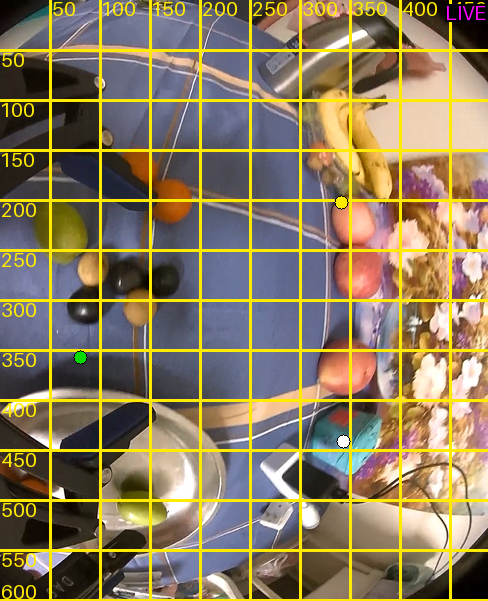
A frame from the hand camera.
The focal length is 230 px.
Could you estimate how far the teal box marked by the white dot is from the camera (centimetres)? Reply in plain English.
Around 23.8 cm.
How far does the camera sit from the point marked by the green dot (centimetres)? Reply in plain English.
15.2 cm or so.
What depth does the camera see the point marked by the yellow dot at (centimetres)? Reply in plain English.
I'd say 27.6 cm.
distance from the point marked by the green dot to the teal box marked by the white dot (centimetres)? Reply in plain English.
About 31.8 cm, straight-line.
